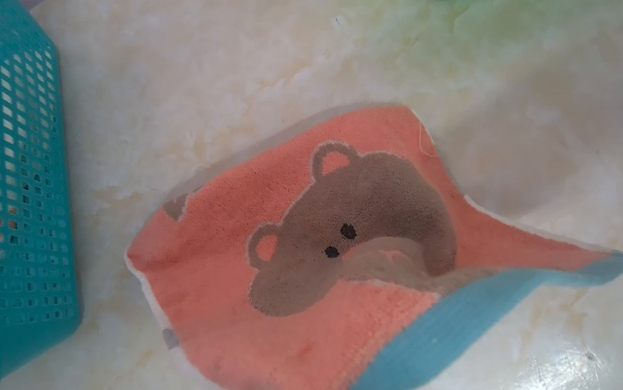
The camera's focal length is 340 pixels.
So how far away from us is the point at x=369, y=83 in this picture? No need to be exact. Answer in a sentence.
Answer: It's roughly 30 cm from the lens.
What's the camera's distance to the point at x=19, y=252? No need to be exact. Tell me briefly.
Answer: About 24 cm.
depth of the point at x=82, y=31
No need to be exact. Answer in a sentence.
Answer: It's about 36 cm away.
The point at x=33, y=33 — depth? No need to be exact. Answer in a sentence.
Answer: The camera is 32 cm from the point at x=33, y=33.
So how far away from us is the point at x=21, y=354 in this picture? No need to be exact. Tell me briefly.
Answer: About 23 cm.
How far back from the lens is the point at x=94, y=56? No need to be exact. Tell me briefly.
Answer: 35 cm or so.
